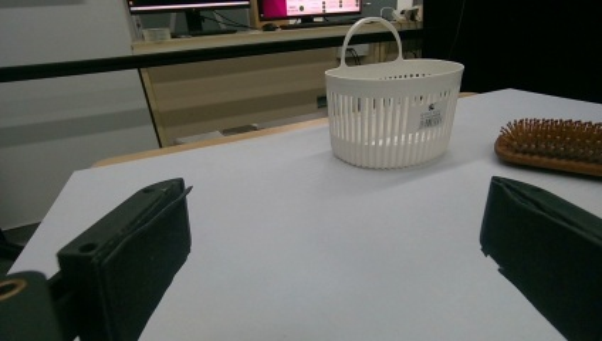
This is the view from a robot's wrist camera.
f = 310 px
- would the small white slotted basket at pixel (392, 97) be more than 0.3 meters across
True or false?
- false
